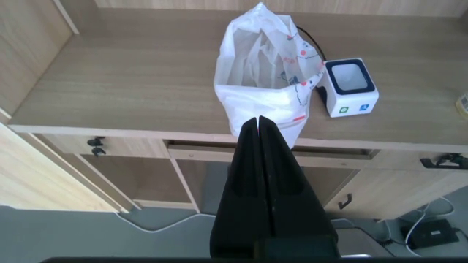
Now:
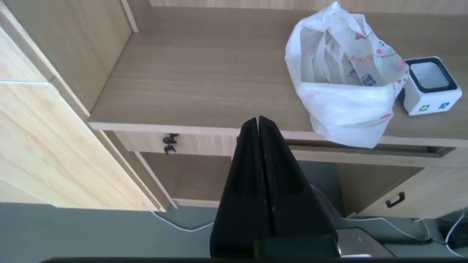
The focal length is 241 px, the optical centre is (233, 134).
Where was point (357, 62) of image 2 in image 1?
[289, 63]
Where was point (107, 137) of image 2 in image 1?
[39, 140]
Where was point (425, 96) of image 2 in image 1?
[342, 97]
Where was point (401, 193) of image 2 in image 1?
[348, 195]
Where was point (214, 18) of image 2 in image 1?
[158, 19]
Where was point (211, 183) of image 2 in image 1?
[173, 184]
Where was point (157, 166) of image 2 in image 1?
[106, 169]
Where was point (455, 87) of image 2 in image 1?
[372, 89]
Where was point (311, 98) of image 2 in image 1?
[224, 100]
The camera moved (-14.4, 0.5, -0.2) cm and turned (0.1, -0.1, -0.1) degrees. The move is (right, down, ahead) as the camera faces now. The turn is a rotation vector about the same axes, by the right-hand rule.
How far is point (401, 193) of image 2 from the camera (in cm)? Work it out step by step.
Match in image 1: (348, 195)
Lens distortion: small
Corrected for the turn = (348, 195) rotated by (-0.1, 0.1, 0.1) degrees = (348, 196)
Parallax in x = 348 - 401 = -53 px
Pixels from centre = 348 - 233 = 115 px
Depth = (focal length * move right - pixels from centre * move ahead) / parallax = (241 * (-14.4) - 115 * (-0.2)) / (-53) = (-3470.4 - (-23)) / (-53) = -3447.4 / (-53) = 65.0 cm
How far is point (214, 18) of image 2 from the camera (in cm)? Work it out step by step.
Match in image 1: (158, 19)
Lens distortion: small
Corrected for the turn = (158, 19) rotated by (-0.1, 0.1, 0.1) degrees = (159, 19)
Parallax in x = 159 - 214 = -55 px
Pixels from centre = 159 - 233 = -74 px
Depth = (focal length * move right - pixels from centre * move ahead) / parallax = (241 * (-14.4) - (-74) * (-0.2)) / (-55) = (-3470.4 - 14.8) / (-55) = -3485.2 / (-55) = 63.4 cm
